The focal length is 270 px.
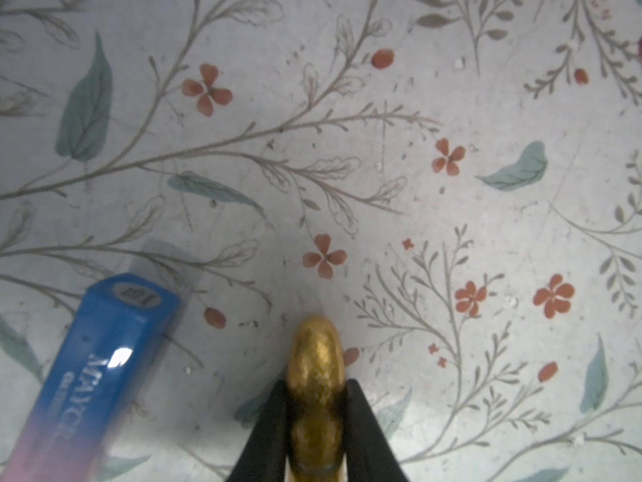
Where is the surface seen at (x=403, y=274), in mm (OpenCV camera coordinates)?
(30, 12, 99)

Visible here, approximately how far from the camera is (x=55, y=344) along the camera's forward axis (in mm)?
85

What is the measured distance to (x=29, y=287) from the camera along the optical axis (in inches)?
3.24

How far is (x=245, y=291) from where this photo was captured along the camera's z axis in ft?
0.301

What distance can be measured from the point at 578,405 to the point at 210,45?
189 mm

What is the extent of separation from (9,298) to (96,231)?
3.3 cm

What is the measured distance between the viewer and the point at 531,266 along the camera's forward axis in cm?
10.6

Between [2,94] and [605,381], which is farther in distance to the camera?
[605,381]

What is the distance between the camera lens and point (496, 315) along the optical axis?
10.6 cm

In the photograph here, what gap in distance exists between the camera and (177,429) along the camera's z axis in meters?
0.093

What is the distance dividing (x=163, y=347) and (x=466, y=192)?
11.7cm

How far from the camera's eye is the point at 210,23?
0.269 ft

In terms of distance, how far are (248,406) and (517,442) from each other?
0.110 metres

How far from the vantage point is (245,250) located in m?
0.090

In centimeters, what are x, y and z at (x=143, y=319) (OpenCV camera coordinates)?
(-4.7, 1.9, 7.0)

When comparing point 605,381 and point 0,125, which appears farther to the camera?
point 605,381
